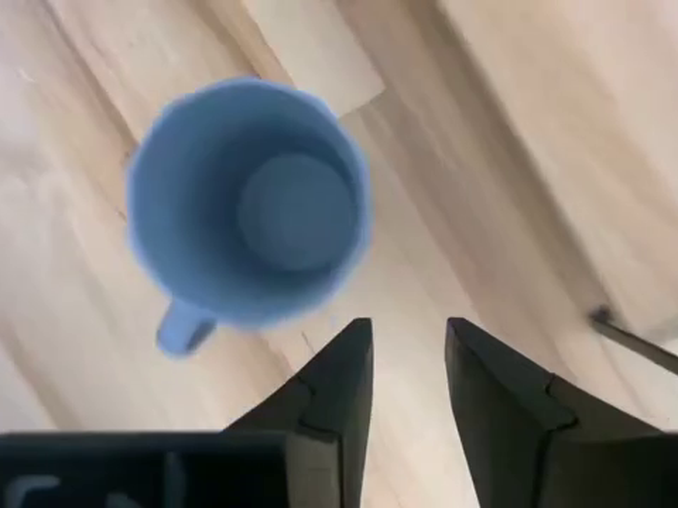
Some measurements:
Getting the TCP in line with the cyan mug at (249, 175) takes 8.0 cm left and 0.9 cm up.
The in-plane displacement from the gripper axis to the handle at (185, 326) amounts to 8.7 cm left and 3.6 cm down.
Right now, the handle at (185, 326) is 11.7 cm from the gripper tips.
